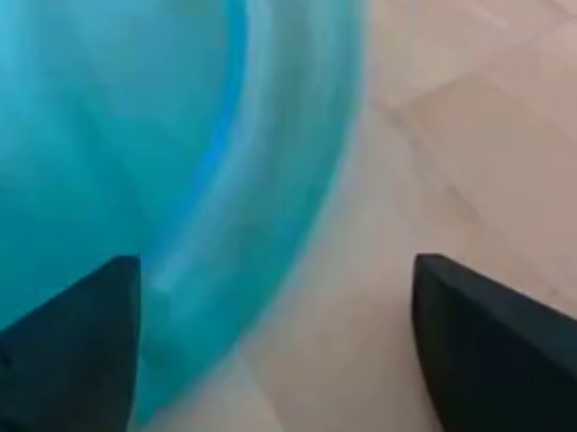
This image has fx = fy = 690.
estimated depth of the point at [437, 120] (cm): 13
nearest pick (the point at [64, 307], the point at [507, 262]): point at [64, 307]
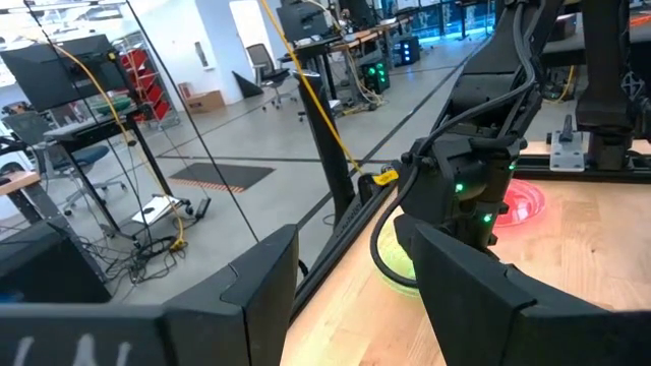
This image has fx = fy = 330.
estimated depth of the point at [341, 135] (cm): 380
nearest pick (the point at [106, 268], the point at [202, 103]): point at [106, 268]
